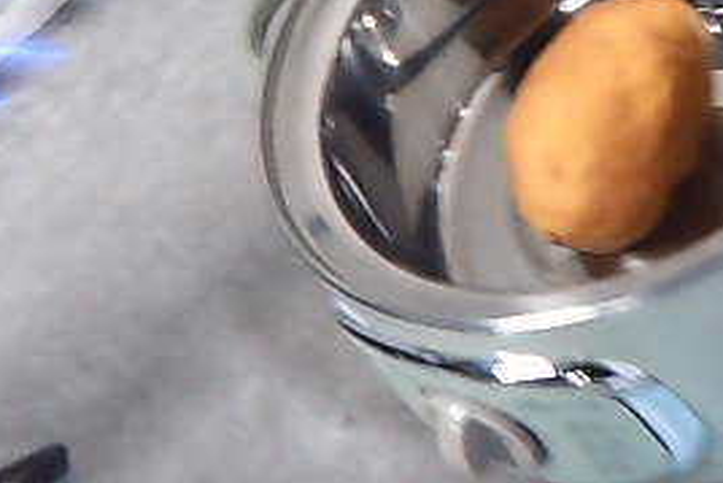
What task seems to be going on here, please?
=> It looks like a rounded, potato-like item is being put into or taken out of a metal container.
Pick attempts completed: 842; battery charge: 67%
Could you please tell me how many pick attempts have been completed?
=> 842 pick attempts have been completed.
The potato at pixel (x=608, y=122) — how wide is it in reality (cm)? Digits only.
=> 6.7
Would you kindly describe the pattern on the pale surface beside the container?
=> Mottled, cloudy grey
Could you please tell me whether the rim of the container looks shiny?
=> Yes, the container's rim looks shiny.
